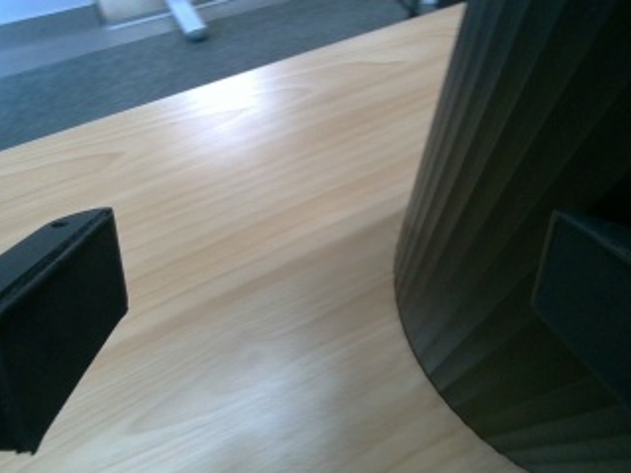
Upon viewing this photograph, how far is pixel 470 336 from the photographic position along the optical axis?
0.17 m

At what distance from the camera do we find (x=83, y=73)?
4.144ft

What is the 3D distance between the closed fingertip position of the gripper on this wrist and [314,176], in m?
0.17

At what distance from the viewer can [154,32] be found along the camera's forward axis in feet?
4.56

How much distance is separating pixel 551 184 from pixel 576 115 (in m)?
0.02

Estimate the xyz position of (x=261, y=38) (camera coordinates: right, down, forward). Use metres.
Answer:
(-0.180, -0.655, 1.407)

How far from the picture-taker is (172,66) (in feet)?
4.29

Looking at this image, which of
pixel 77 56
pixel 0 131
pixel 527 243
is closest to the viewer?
pixel 527 243

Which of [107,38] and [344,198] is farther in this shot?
[107,38]

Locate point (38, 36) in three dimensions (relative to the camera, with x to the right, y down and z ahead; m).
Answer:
(-0.860, -0.621, 1.296)

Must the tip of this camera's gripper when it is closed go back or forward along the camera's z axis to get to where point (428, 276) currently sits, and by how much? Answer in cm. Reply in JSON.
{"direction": "forward", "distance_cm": 7.4}

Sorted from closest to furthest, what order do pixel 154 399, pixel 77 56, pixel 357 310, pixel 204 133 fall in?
pixel 154 399 < pixel 357 310 < pixel 204 133 < pixel 77 56

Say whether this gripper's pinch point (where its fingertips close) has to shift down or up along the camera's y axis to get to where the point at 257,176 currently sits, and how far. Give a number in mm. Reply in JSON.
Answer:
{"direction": "up", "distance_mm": 34}

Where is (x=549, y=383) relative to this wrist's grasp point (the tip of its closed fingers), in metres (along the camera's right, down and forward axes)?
(0.072, 0.051, 0.029)

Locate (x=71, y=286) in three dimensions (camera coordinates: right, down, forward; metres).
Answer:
(-0.040, 0.008, 0.070)

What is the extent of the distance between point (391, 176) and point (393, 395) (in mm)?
138

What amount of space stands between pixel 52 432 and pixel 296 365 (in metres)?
0.11

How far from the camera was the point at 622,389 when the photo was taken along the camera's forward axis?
71 mm

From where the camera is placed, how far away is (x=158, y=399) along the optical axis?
19.7 centimetres

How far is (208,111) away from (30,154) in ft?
0.39

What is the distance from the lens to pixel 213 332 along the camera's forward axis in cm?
21.7

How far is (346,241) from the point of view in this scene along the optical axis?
25.1 centimetres

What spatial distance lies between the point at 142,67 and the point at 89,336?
1.42 metres

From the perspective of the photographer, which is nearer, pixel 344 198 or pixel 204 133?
pixel 344 198

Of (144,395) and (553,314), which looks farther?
(144,395)

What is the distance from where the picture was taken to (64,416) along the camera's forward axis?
0.19 metres

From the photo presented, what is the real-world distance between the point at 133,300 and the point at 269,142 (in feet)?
0.44
